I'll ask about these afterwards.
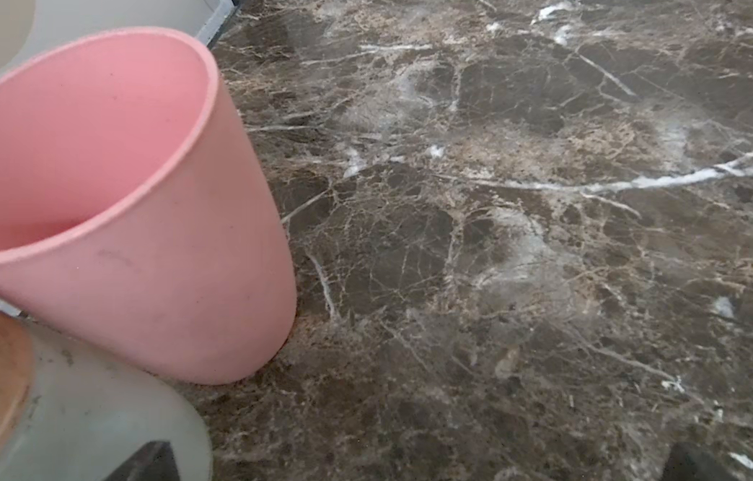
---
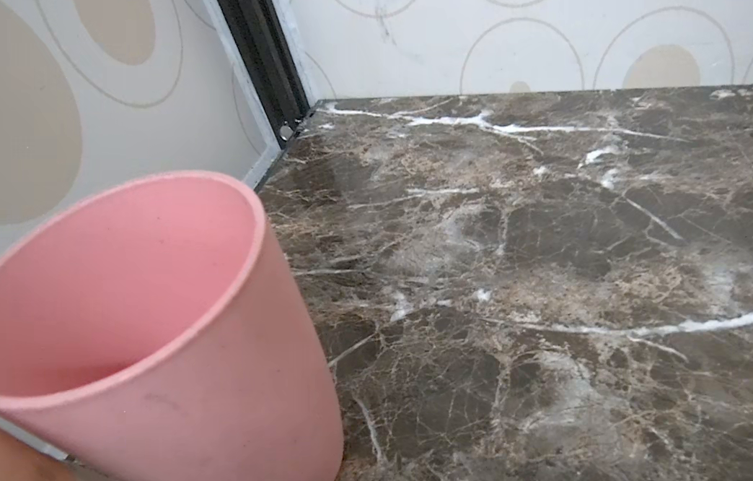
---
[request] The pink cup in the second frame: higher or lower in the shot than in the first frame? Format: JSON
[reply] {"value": "lower"}
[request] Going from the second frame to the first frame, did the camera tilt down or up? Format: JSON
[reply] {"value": "down"}
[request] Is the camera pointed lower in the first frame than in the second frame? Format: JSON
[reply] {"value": "yes"}
